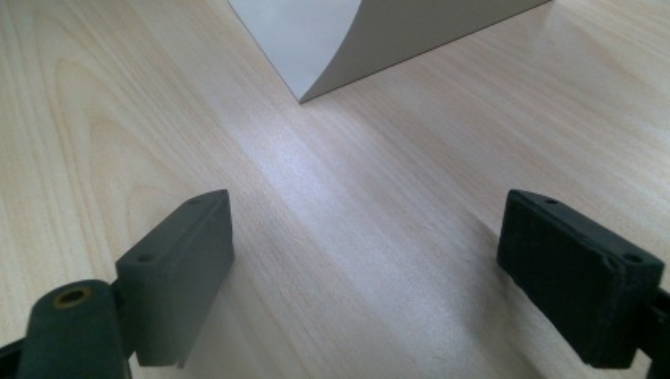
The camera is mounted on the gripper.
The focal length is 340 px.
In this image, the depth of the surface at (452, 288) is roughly 99mm.
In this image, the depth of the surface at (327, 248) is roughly 105mm.
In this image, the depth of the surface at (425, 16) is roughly 129mm.
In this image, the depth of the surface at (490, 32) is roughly 153mm.
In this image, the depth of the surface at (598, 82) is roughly 137mm.
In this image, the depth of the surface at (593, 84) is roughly 137mm.
